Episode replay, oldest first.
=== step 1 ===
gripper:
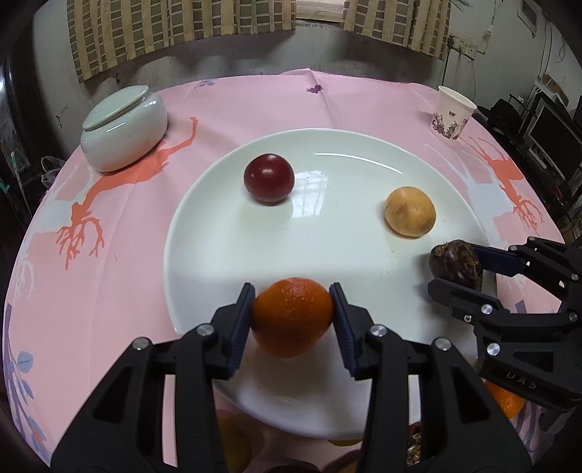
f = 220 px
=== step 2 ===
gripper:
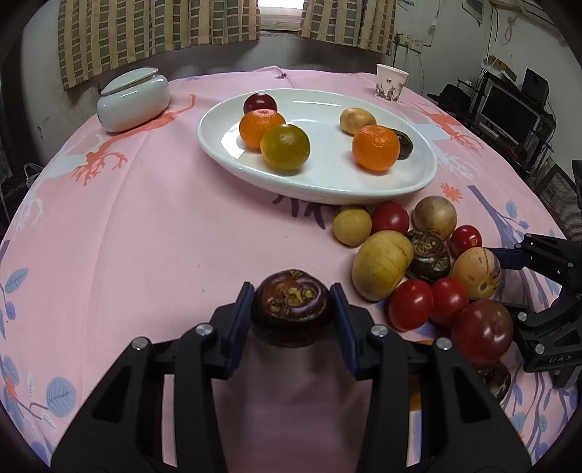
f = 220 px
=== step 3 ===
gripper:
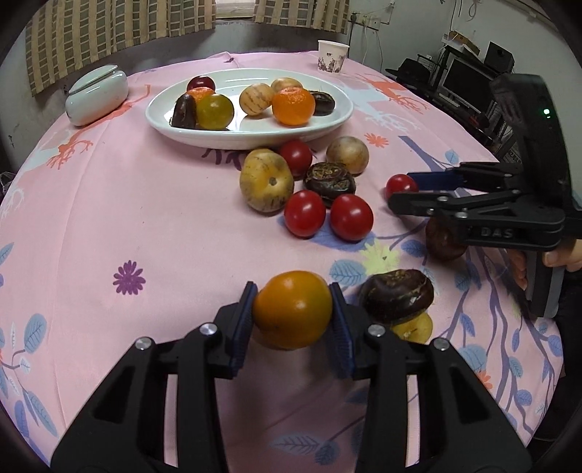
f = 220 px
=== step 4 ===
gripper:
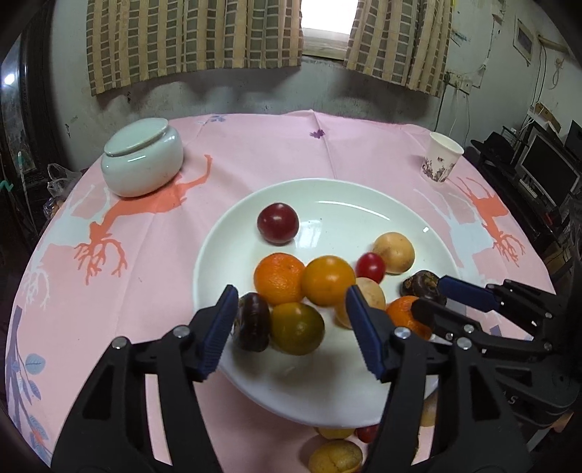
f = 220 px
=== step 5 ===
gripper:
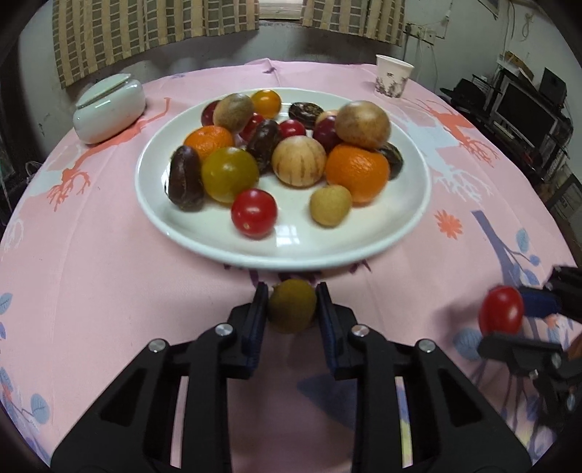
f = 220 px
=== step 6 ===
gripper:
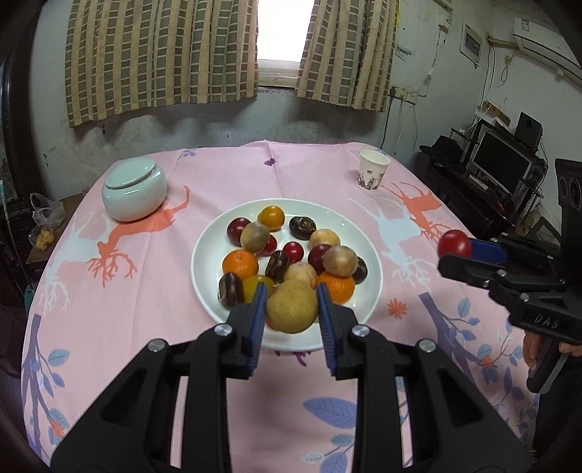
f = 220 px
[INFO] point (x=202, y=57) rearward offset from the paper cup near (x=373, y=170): 11 cm
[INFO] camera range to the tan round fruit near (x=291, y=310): 10 cm
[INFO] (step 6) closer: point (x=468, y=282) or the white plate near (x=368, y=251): Point (x=468, y=282)
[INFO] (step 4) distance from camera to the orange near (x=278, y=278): 16 cm
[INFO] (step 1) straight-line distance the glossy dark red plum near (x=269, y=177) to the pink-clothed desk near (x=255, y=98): 23 cm
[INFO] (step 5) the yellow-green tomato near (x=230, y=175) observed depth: 14 cm
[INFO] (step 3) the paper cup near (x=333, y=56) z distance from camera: 38 cm
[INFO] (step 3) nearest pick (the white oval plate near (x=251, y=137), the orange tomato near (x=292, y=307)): The orange tomato
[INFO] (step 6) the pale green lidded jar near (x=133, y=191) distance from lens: 31 cm
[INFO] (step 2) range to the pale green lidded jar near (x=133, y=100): 23 cm
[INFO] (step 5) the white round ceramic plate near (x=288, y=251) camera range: 14 cm
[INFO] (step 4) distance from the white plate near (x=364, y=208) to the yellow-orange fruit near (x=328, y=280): 15 cm
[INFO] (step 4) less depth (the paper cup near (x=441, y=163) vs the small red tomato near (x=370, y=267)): The small red tomato
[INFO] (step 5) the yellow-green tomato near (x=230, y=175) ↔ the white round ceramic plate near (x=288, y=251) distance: 6 cm
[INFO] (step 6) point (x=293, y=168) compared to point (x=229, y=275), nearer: Point (x=229, y=275)
